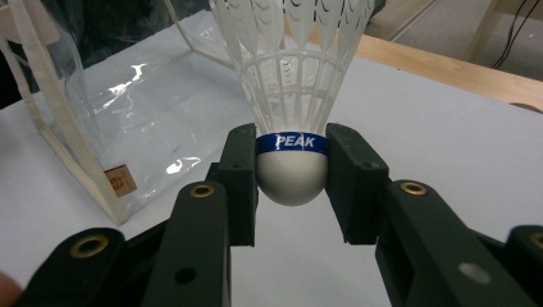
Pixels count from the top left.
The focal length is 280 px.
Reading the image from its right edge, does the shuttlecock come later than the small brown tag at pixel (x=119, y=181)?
No.
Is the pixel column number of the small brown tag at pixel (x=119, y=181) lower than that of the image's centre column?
Yes.
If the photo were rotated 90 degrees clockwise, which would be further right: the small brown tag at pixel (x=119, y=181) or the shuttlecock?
The shuttlecock.
